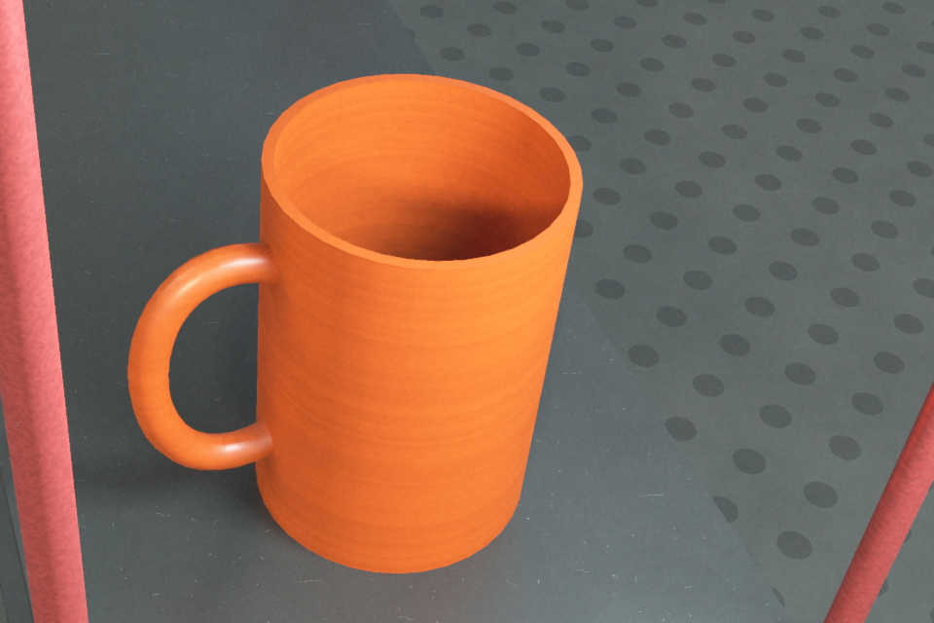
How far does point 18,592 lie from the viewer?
0.718 metres

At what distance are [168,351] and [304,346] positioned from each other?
0.108 ft

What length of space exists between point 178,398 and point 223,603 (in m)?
0.078

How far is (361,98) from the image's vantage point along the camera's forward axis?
390 mm

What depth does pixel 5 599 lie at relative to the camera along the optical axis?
0.714 meters

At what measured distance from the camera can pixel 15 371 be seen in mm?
216

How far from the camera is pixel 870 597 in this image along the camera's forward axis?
37.4 centimetres

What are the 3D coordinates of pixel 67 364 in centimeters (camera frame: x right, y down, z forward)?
(-12.4, 1.6, 45.5)

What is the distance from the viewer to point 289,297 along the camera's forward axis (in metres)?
0.359

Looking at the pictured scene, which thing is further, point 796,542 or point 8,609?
point 796,542

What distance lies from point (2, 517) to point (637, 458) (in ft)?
1.376

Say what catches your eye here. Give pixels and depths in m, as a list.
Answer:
- mug (380, 339): 0.350 m

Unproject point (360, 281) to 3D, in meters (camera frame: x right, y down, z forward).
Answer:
(-0.025, -0.007, 0.340)

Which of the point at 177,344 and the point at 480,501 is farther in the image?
the point at 177,344

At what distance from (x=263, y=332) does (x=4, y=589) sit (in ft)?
1.305

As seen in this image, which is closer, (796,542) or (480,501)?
(480,501)

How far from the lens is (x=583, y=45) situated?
1176 mm

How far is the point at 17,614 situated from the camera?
2.324 ft
